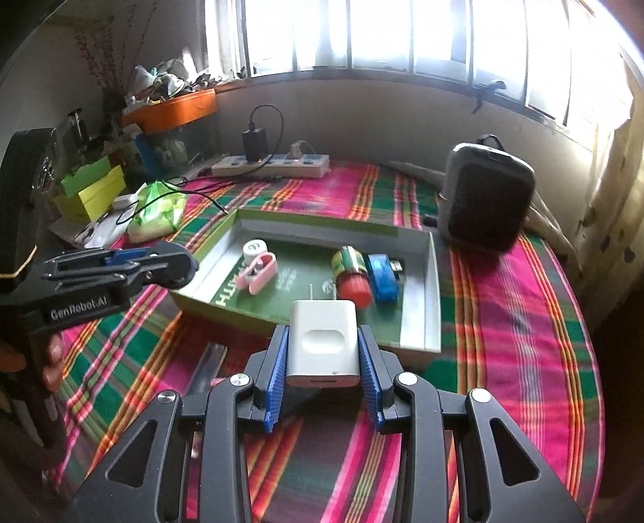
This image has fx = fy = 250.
What's the camera depth reading for the surface at (434,435)? Reply in plain English. In this image, the depth of the surface at (434,435) is roughly 5.1 cm.
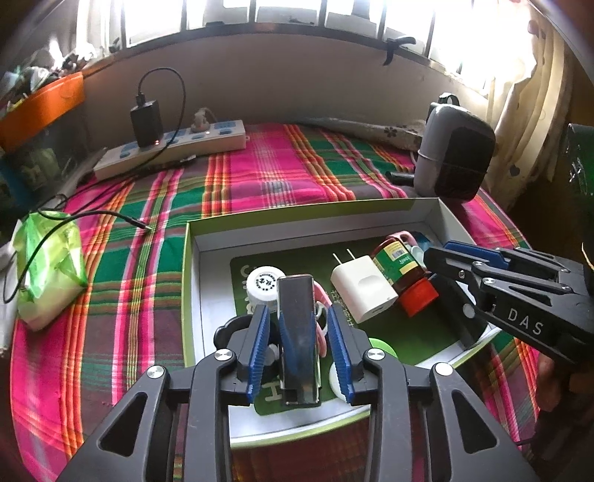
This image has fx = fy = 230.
What's the camera depth reading for the surface at (392,76)? Reply in plain English. In this image, the depth of the surface at (392,76) is roughly 37.6 cm.
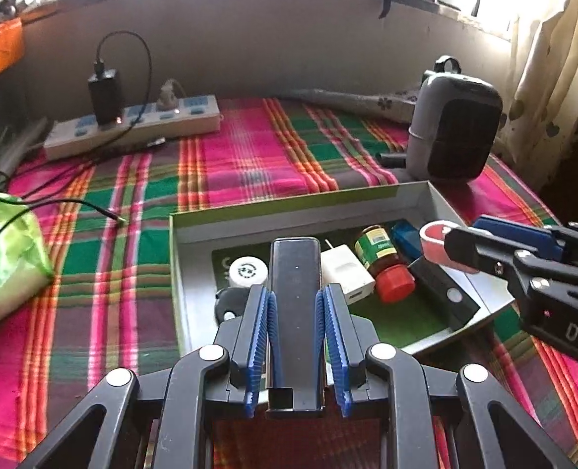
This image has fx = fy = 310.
What's the camera depth reading for the surface at (272,103)? Reply in plain English. In this image, the depth of the surface at (272,103) is roughly 45.9 cm.
